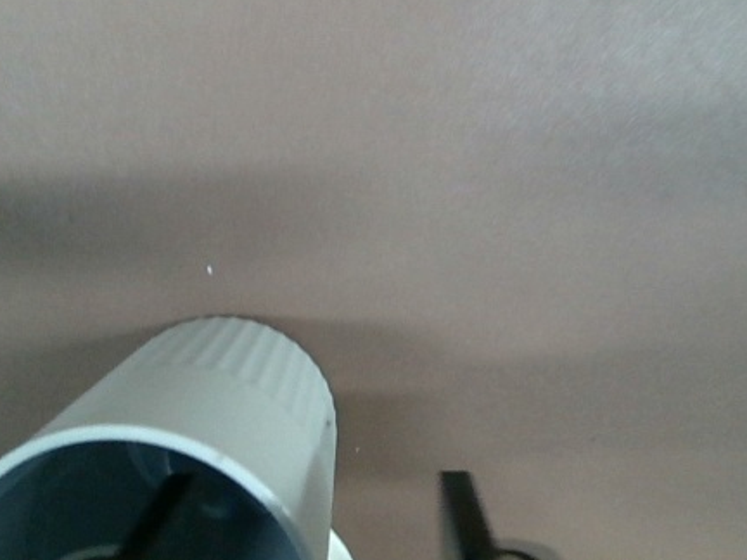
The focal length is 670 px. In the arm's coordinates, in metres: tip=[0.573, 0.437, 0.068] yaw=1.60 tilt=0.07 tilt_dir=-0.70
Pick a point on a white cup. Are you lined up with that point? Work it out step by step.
White cup: pixel (220, 400)
Where the gripper would land: (321, 500)
Error right in the image ≈ -0.022 m
Error up in the image ≈ 0.029 m
Image right, in the arm's axes = (cos(yaw), sin(yaw)) = (cos(1.60), sin(1.60)) = (-0.029, 1.000)
Image up, in the arm's axes = (-sin(yaw), cos(yaw)) = (-1.000, -0.029)
Move = error right × image right + error up × image up = -0.022 × (-0.029, 1.000) + 0.029 × (-1.000, -0.029) = (-0.028, -0.023) m
Target = tip + move = (0.573, 0.437) + (-0.028, -0.023) = (0.545, 0.414) m
Distance to move = √((-0.028)² + (-0.023)²) = 0.036 m
Lined up (within 0.02 m)? 0.036 ≥ 0.02, so no
